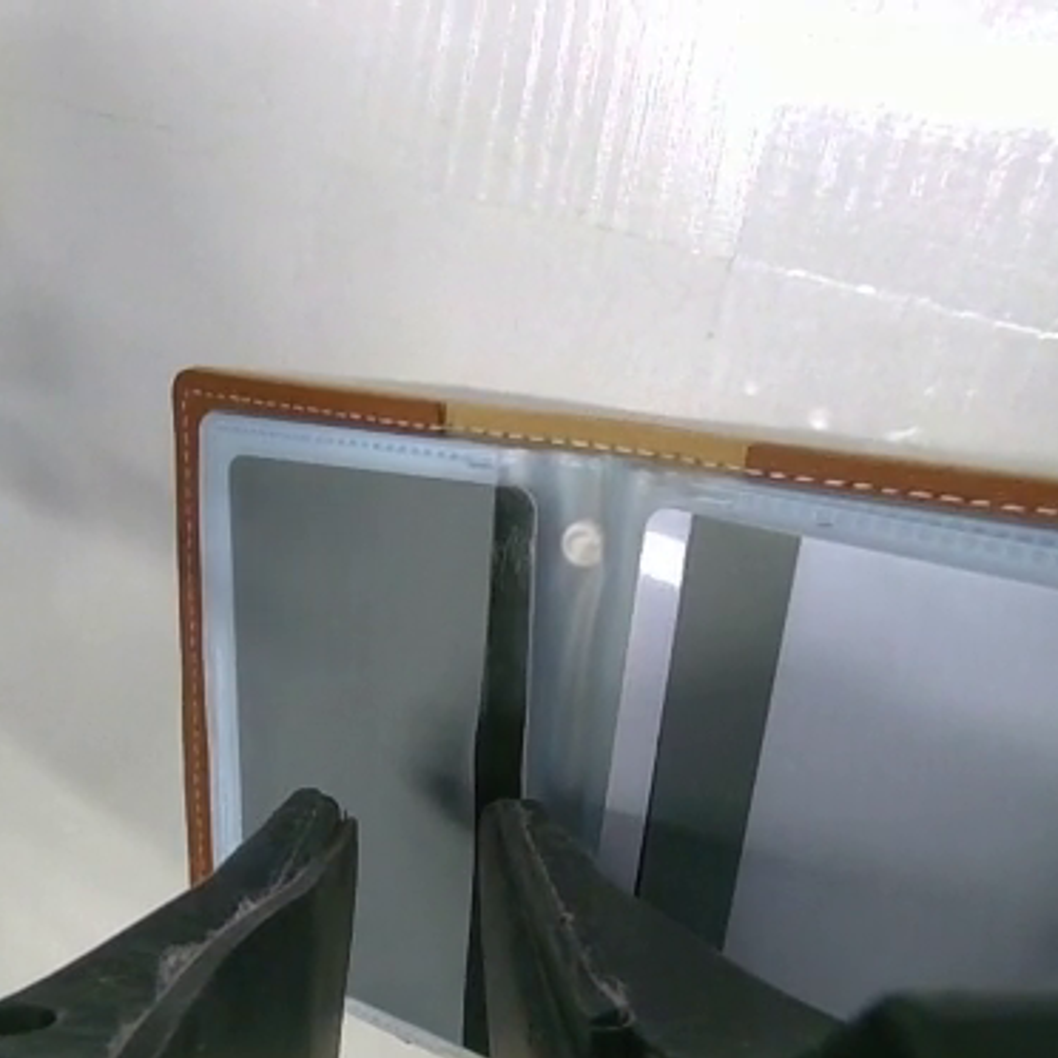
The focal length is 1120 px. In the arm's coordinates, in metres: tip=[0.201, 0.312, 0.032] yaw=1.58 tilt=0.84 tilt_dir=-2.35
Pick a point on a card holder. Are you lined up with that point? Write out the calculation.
Card holder: at (982, 726)
Where the gripper would land if lowered straight down: (496, 780)
Offset right in the picture ≈ 0.062 m
Offset up in the picture ≈ 0.022 m
Picture right, in the arm's axes = (cos(yaw), sin(yaw)) = (cos(1.58), sin(1.58)) = (-0.009, 1.000)
Picture up, in the arm's axes = (-sin(yaw), cos(yaw)) = (-1.000, -0.009)
Move = offset right × picture right + offset up × picture up = 0.062 × (-0.009, 1.000) + 0.022 × (-1.000, -0.009) = (-0.023, 0.062) m
New position = tip + move = (0.201, 0.312) + (-0.023, 0.062) = (0.178, 0.374) m
Distance to move = √((-0.023)² + 0.062²) = 0.066 m
Lined up (within 0.02 m)? 0.066 ≥ 0.02, so no
